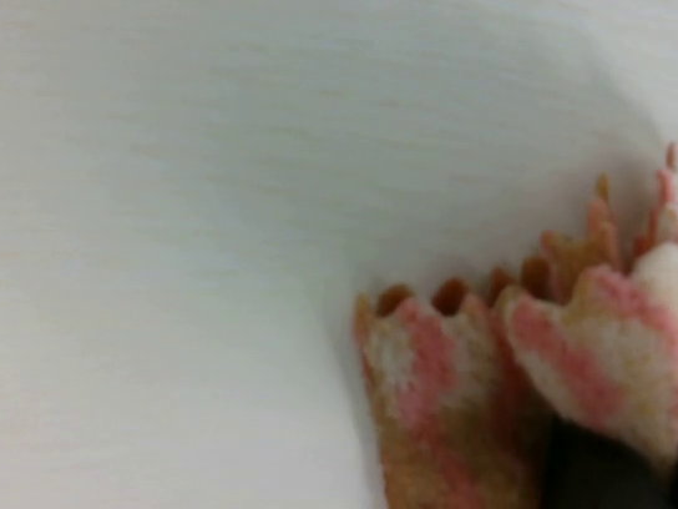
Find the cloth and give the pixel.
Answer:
(456, 376)

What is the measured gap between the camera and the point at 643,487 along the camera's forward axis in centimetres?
9.0

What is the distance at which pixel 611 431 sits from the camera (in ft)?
0.350

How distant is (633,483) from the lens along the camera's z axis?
0.299 ft

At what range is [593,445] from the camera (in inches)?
4.05
